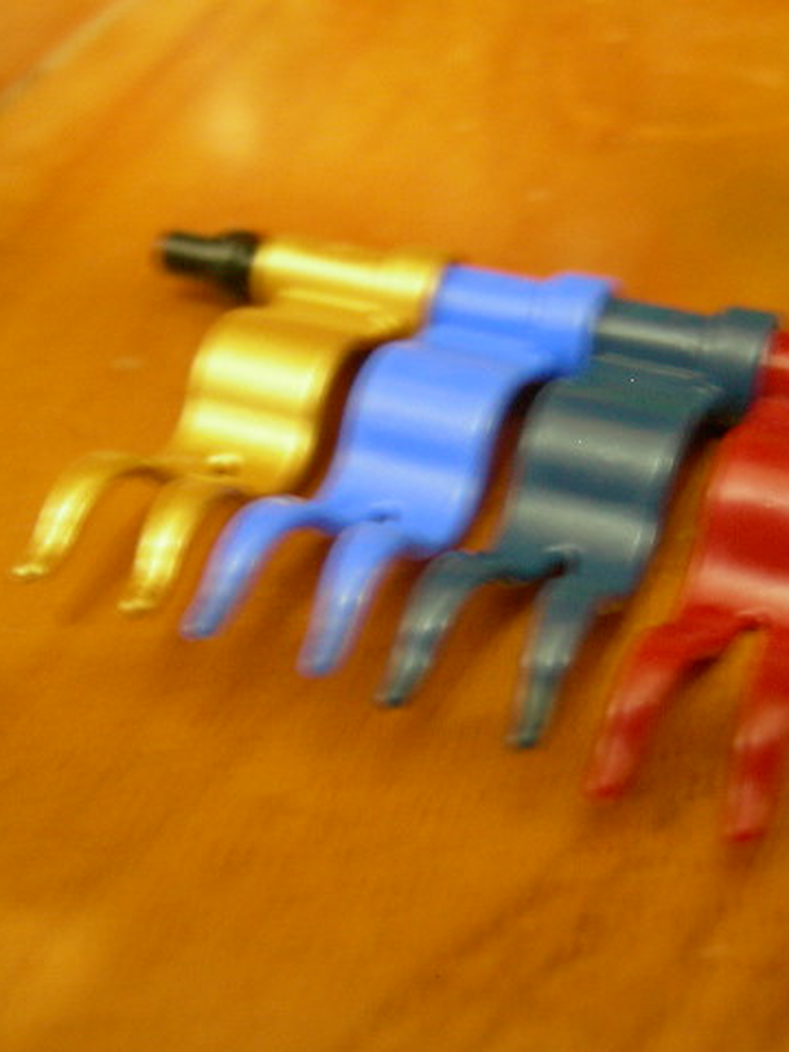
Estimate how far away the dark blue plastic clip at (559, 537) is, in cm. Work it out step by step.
Opposite edges: (653, 305), (400, 705)
True span ≈ 2.6 cm
Span in the image = √((653 − 400)² + (705 − 305)²) = 473 px
Focal length ≈ 1460 px
Depth = focal length × true span / span in the image = 1460 × 2.6 / 473 = 8.0 cm
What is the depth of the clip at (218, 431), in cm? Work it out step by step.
Opposite edges: (304, 241), (140, 612)
True span ≈ 2.4 cm
Span in the image = √((304 − 140)² + (612 − 241)²) = 406 px
Depth = focal length × true span / span in the image = 1460 × 2.4 / 406 = 8.6 cm
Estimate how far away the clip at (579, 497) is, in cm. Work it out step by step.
Opposite edges: (776, 321), (511, 738)
True span ≈ 2.7 cm
Span in the image = √((776 − 511)² + (738 − 321)²) = 494 px
Depth = focal length × true span / span in the image = 1460 × 2.7 / 494 = 8.0 cm
